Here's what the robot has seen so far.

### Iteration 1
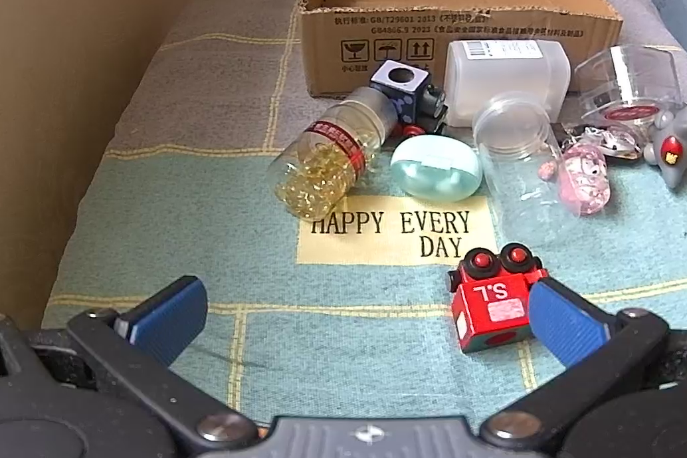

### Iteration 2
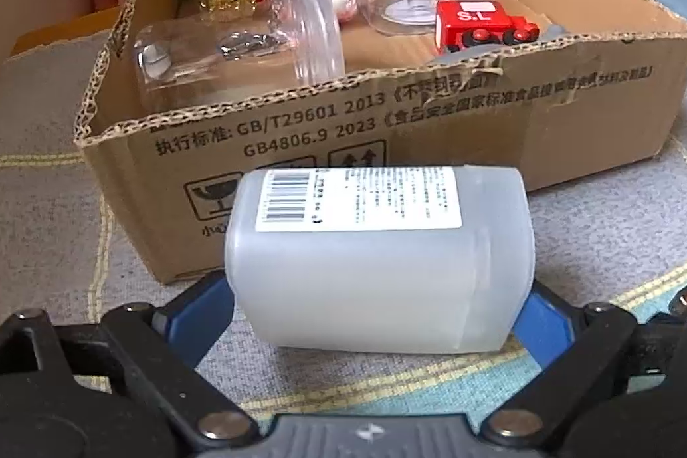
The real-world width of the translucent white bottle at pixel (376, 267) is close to 80 millimetres.
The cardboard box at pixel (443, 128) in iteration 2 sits 167 millimetres from the camera.
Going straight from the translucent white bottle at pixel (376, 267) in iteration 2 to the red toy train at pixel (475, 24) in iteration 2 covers 162 millimetres.
